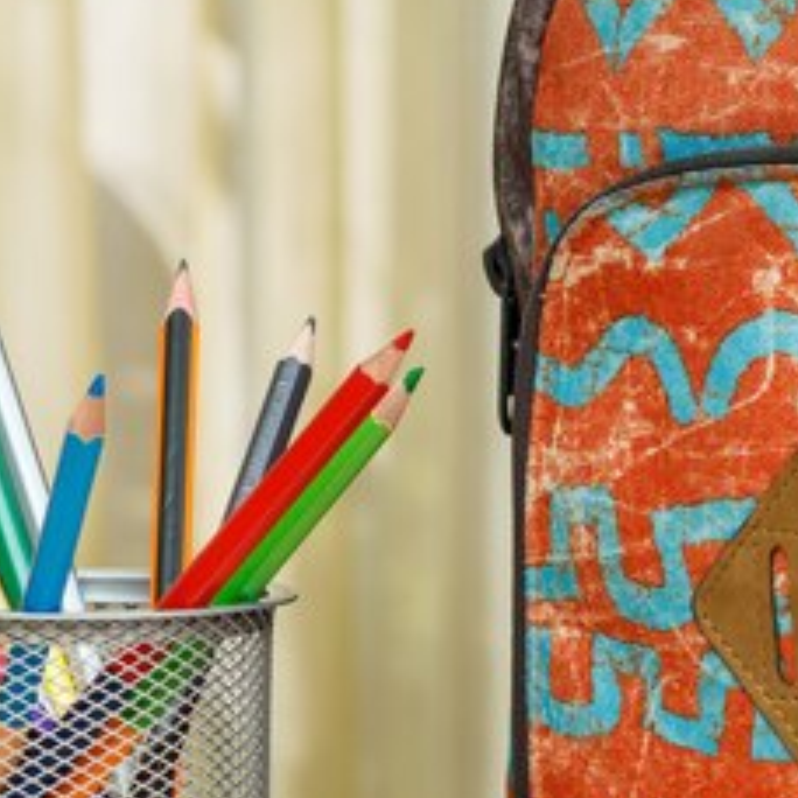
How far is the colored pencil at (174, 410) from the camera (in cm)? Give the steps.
Edge pixels: (183, 260), (170, 589)
Actual size across the line of sight ≈ 6.6 cm
Size in the image = √((183 − 170)² + (589 − 260)²) = 329 px
Focal length ≈ 6670 px
Depth = focal length × actual size / size in the image = 6670 × 6.6 / 329 = 133.8 cm
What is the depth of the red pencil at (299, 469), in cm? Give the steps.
Edge pixels: (412, 330), (174, 610)
Actual size across the line of sight ≈ 7.2 cm
Size in the image = √((412 − 174)² + (610 − 330)²) = 367 px
Depth = focal length × actual size / size in the image = 6670 × 7.2 / 367 = 130.9 cm
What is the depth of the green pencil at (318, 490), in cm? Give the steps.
Edge pixels: (423, 367), (230, 605)
Actual size across the line of sight ≈ 6.0 cm
Size in the image = √((423 − 230)² + (605 − 367)²) = 306 px
Depth = focal length × actual size / size in the image = 6670 × 6.0 / 306 = 130.8 cm
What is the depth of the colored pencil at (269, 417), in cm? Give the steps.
Edge pixels: (308, 316), (242, 501)
Actual size across the line of sight ≈ 3.9 cm
Size in the image = √((308 − 242)² + (501 − 316)²) = 196 px
Depth = focal length × actual size / size in the image = 6670 × 3.9 / 196 = 132.7 cm
